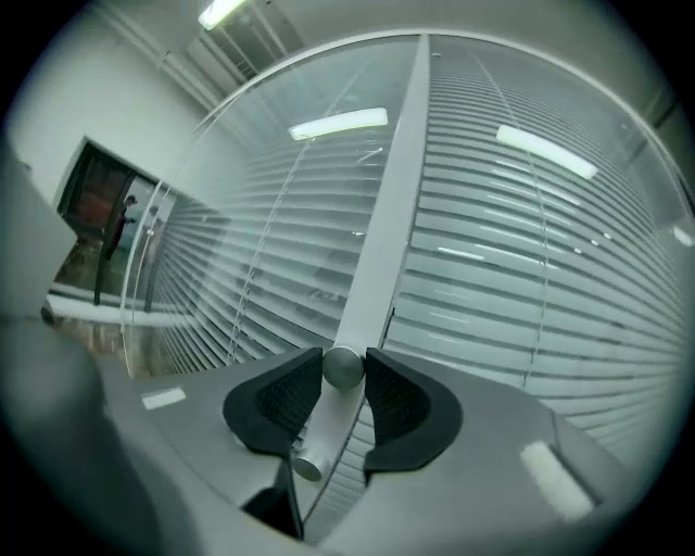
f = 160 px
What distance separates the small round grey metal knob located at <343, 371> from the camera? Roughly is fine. 11 cm
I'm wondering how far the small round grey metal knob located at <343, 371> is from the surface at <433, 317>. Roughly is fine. 8 cm
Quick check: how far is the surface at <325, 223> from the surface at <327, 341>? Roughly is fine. 12 cm
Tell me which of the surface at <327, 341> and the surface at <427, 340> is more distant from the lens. The surface at <327, 341>
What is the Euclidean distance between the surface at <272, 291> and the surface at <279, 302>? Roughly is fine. 2 cm
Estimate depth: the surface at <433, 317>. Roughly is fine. 12 cm
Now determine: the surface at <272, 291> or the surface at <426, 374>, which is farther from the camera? The surface at <272, 291>
